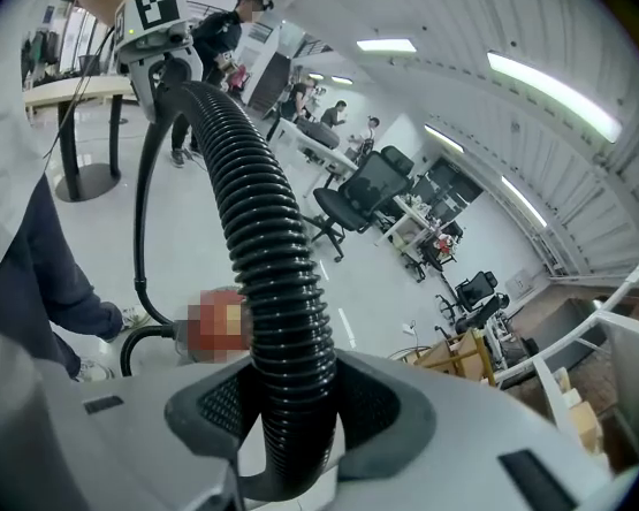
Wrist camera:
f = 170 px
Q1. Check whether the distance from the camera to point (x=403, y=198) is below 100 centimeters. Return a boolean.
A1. false

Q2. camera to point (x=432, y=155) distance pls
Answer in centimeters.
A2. Point (x=432, y=155) sits about 438.5 centimeters away.

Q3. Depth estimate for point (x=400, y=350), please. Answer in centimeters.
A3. I'd say 145.0 centimeters.

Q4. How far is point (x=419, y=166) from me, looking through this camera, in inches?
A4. Close to 178.9 inches.

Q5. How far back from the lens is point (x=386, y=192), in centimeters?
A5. 158.7 centimeters from the camera.

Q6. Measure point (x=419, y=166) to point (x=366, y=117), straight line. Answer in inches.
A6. Approximately 83.1 inches.

